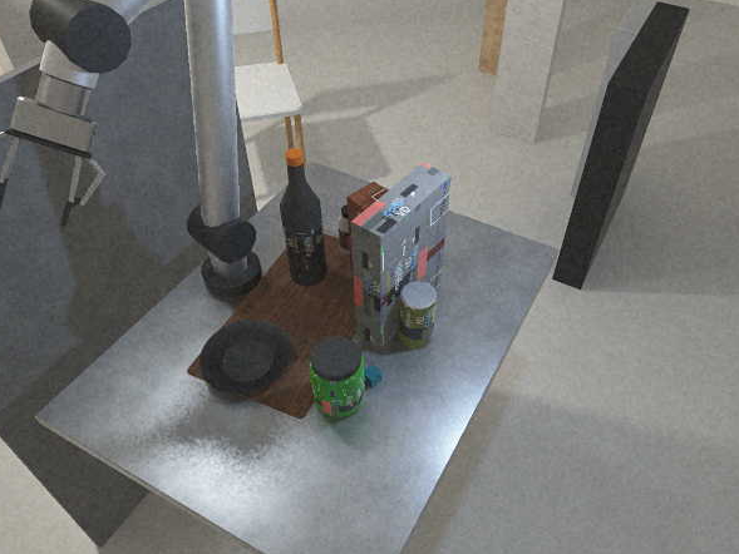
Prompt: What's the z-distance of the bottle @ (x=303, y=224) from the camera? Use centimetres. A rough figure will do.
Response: 116 cm

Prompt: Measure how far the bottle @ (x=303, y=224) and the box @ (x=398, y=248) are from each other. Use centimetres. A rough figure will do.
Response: 22 cm

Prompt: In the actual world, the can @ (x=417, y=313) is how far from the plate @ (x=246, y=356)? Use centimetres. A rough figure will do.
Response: 33 cm

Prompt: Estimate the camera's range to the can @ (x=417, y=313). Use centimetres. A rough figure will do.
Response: 109 cm

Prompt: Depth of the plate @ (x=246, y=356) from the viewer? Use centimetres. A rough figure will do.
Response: 116 cm

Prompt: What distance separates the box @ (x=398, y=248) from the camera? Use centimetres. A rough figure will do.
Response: 103 cm

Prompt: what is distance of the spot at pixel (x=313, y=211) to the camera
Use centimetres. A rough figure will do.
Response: 115 cm

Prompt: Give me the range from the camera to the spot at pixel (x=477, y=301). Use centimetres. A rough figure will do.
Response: 125 cm

